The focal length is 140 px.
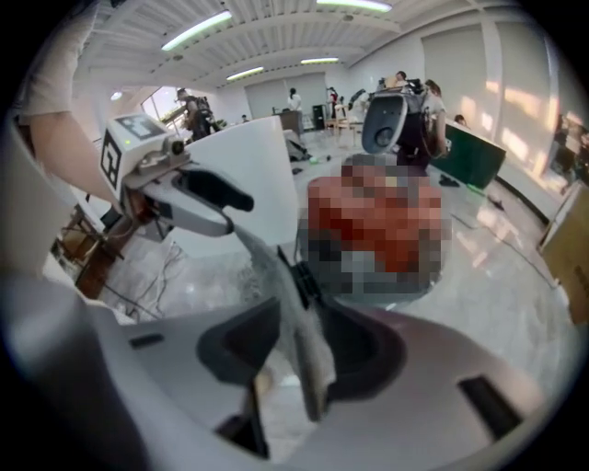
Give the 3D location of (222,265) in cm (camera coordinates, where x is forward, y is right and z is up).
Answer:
(70.6, -42.8, -18.7)

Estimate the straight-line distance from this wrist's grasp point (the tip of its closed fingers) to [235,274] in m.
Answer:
0.650

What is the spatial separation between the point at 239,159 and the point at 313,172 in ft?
3.743

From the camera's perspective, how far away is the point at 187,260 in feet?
2.520

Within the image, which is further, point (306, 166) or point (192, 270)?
point (306, 166)

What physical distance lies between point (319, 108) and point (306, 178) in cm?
617.3

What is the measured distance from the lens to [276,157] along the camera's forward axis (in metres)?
0.468

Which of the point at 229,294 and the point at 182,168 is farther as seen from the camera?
the point at 229,294

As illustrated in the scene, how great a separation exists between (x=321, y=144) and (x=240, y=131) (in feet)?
8.889

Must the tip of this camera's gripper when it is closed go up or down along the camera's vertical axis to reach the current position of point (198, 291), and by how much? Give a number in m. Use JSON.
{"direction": "down", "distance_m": 0.258}

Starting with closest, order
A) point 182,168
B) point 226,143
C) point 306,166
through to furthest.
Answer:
1. point 182,168
2. point 226,143
3. point 306,166

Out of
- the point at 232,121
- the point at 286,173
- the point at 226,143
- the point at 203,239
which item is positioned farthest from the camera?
the point at 232,121

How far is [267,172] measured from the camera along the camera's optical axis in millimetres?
487

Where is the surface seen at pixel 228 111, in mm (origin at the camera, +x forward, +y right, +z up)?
(4552, -3088, 5319)

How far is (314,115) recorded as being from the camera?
4.993m

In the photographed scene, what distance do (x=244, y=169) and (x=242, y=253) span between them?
1.528 ft

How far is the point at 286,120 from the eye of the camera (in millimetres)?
2419

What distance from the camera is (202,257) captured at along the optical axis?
0.778m

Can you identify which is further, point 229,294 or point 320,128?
point 320,128

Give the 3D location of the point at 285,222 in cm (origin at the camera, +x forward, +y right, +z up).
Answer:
(66.6, -6.3, 4.9)

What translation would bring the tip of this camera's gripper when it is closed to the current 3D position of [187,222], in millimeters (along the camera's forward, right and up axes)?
(7, -102, 63)

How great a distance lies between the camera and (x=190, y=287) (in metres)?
0.619

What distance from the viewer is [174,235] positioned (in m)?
0.646

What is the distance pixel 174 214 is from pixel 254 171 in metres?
0.423

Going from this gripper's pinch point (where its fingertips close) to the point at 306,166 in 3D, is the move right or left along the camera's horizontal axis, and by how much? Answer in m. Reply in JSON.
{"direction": "right", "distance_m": 0.109}

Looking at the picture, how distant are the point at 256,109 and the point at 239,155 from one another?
700.0 centimetres

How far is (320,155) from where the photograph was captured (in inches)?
77.15
